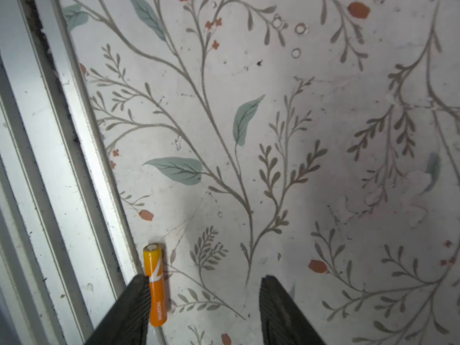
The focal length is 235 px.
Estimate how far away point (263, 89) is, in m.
0.130
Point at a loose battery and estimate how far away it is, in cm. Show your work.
Pixel: (156, 285)
Edges: (152, 243), (159, 326)
Apparent size = √((159 - 152)² + (326 - 243)²) = 83 px
Real size ≈ 4.8 cm
Depth = focal length × real size / apparent size = 235 × 4.8 / 83 = 13.6 cm
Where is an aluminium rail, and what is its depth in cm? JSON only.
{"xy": [35, 133], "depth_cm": 13.9}
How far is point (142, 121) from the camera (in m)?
0.135
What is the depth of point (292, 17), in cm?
12.5
